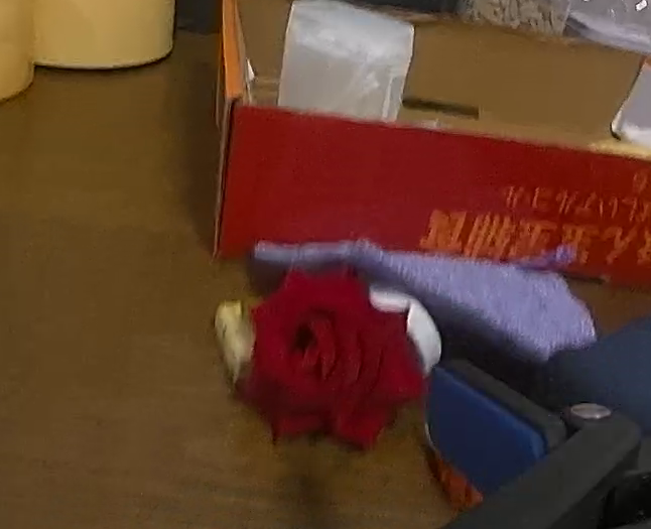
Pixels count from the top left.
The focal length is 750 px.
<question>Does the camera see the point at (9, 374) at a greater distance than the point at (380, 36)?</question>
<answer>no</answer>
<question>Between the point at (300, 505) and the point at (380, 36), how far is it, in cm?</question>
<answer>25.0 centimetres</answer>
<question>How far away does the point at (401, 421) sit from the point where this was shot, in cm?</question>
<answer>25.0 centimetres</answer>
